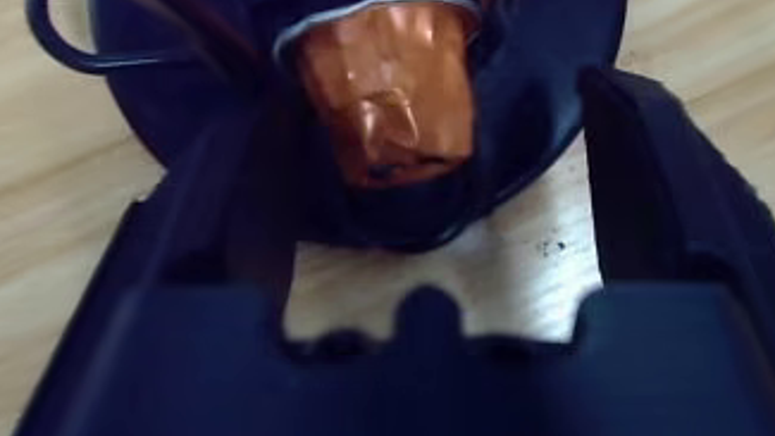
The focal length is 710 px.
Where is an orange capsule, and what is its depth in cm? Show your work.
Pixel: (385, 89)
Opposite edges: (309, 100), (470, 82)
Size in pixels = √((470 − 309)² + (100 − 82)²) = 162 px
True size ≈ 2.6 cm
Depth = focal length × true size ÷ size in pixels = 710 × 2.6 ÷ 162 = 11.4 cm
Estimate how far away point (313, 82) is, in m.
0.11
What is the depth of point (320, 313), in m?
0.15
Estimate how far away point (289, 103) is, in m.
0.11
